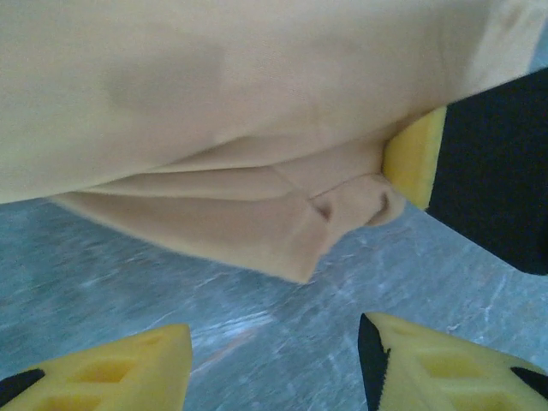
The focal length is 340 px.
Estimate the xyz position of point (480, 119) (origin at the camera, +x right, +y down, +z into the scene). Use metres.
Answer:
(0.062, -0.025, 0.097)

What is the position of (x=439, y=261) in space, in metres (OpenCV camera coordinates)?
(0.110, 0.036, 0.217)

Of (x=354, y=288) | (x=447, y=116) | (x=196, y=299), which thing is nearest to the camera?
(x=447, y=116)

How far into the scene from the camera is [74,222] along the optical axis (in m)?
0.114

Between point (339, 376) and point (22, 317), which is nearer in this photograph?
point (22, 317)

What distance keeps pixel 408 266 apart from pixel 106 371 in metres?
0.176

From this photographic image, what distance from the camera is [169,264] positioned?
0.131m

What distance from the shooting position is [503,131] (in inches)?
3.61

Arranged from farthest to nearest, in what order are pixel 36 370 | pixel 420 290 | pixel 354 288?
pixel 420 290, pixel 354 288, pixel 36 370

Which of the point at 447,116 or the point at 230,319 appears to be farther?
the point at 230,319

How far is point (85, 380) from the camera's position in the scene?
0.216 feet

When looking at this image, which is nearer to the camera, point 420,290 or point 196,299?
point 196,299

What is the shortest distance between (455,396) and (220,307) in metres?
0.102

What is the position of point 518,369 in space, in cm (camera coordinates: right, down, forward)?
(4.6, 3.0, 6.2)

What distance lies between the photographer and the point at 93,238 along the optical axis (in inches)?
4.61

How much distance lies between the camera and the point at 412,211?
7.78 inches

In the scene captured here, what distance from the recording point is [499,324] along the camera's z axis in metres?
0.264

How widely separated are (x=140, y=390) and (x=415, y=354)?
0.054 m

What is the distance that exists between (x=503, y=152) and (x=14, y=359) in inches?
6.38

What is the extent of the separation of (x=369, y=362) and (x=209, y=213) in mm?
71

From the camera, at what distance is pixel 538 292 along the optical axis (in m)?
0.291

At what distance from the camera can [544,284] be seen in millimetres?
295
